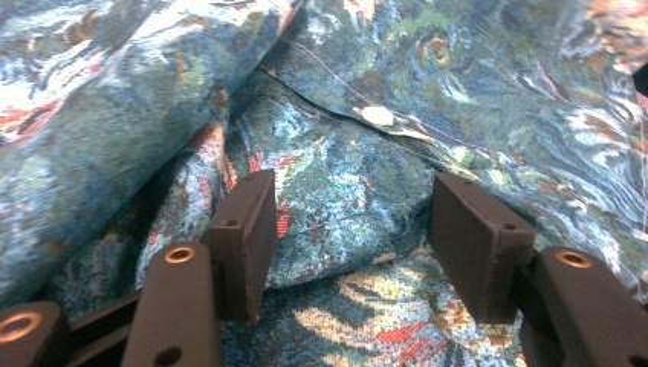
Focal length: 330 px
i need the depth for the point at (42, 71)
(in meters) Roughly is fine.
around 0.10 m
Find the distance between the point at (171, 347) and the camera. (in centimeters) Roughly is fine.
around 5 cm
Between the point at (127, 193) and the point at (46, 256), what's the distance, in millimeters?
around 21 mm
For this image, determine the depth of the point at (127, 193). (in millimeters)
around 83 mm
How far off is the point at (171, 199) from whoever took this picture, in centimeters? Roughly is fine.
around 9 cm
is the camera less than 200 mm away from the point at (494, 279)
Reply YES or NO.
YES
